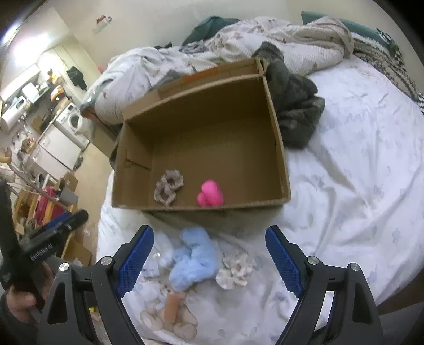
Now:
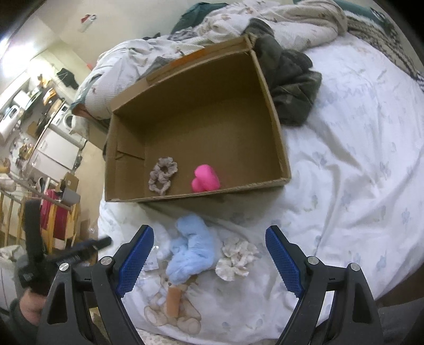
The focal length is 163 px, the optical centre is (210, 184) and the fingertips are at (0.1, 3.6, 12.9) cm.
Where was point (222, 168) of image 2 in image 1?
[227, 185]
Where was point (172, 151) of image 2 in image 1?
[179, 164]
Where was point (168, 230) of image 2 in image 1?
[171, 239]
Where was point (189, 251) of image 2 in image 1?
[192, 260]
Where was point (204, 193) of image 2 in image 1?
[209, 208]
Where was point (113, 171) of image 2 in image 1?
[121, 179]
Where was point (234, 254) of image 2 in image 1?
[234, 265]
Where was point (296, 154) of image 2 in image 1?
[296, 176]
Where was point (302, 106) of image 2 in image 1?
[305, 130]
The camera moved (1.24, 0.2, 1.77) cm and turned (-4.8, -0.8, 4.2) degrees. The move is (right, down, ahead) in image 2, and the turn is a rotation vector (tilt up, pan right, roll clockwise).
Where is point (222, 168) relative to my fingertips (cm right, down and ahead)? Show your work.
Match in image 1: (227, 185)
Lens distortion: small
Without the rotation = (227, 185) rotated by (4.8, 0.8, -4.2) degrees = (229, 170)
Shift in x = 229 - 222 = 7 px, too small to triangulate
Estimated depth: about 26.6 cm
Right of the camera = (x - centre x) * depth / focal length = (222 - 210) * 26.6 / 163 = 2.0 cm
Down from the camera = (y - centre y) * depth / focal length = (168 - 184) * 26.6 / 163 = -2.6 cm
From the fingertips = (right, down, depth) - fingertips = (2.0, -2.6, 26.6) - (0.1, 3.6, 12.9) = (1.9, -6.2, 13.7) cm
Is that point where the fingertips would close? no
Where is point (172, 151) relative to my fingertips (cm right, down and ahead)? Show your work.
Match in image 1: (179, 164)
Lens distortion: small
Without the rotation = (179, 164) rotated by (4.8, 0.8, -4.2) degrees = (179, 152)
Shift in x = 179 - 172 = 7 px, too small to triangulate
Estimated depth: about 31.4 cm
Right of the camera: about -7.5 cm
Down from the camera: about -6.5 cm
From the fingertips = (right, down, depth) - fingertips = (-7.5, -6.5, 31.4) - (0.1, 3.6, 12.9) = (-7.6, -10.1, 18.5) cm
Is that point where the fingertips would close? no
